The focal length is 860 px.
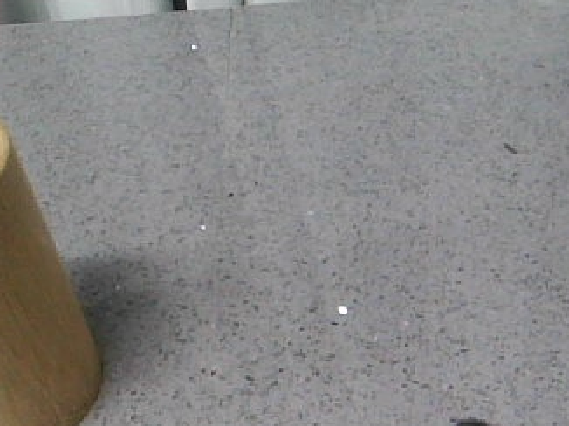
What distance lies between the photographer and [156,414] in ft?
1.238

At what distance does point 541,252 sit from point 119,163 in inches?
9.79

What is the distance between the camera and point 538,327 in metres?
0.393

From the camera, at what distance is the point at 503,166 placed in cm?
48.1

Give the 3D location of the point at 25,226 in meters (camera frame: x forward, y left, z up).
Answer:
(0.314, 0.092, -0.005)

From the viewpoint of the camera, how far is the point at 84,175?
510 mm

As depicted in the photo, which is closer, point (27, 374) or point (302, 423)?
point (27, 374)

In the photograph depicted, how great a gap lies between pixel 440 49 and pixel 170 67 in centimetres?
18.1

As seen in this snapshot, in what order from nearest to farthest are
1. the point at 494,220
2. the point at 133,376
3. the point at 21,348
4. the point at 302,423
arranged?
the point at 21,348, the point at 302,423, the point at 133,376, the point at 494,220

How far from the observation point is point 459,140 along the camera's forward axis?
1.649 feet

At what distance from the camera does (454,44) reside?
0.579 meters

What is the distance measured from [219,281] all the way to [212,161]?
0.100 meters

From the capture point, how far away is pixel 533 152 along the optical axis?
1.602ft

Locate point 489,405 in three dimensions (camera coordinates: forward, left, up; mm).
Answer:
(364, -88, -83)

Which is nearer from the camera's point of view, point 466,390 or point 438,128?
point 466,390

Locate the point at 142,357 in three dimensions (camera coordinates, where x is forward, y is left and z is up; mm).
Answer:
(402, 66, -67)

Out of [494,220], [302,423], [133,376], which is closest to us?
[302,423]

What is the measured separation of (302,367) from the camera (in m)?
0.389

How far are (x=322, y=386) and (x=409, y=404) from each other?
0.131 feet

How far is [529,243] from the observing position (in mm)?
434

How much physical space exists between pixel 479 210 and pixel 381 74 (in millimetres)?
143

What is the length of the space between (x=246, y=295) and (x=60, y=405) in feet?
0.349

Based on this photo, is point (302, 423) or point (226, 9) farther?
point (226, 9)
